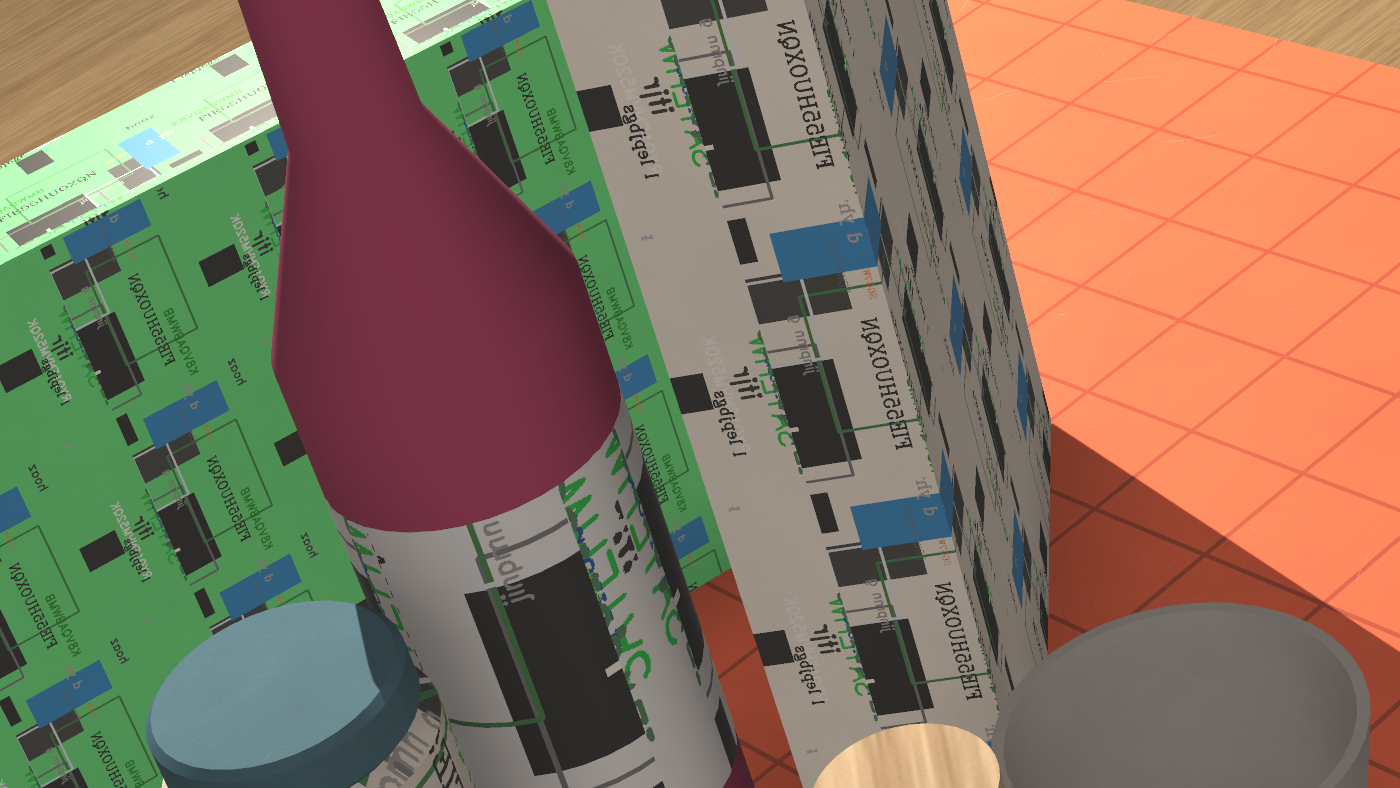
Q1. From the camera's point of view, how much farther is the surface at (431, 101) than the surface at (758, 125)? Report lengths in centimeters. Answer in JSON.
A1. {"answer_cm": 15.1}

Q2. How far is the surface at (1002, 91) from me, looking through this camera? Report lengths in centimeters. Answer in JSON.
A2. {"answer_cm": 113.2}

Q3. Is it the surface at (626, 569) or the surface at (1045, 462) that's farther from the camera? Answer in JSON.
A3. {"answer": "surface at (1045, 462)"}

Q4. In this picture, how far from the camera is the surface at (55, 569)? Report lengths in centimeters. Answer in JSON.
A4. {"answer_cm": 81.6}

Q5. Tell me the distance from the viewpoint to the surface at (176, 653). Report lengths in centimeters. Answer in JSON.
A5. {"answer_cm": 84.5}

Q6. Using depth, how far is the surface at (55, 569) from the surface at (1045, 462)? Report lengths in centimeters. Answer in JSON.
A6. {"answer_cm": 29.4}

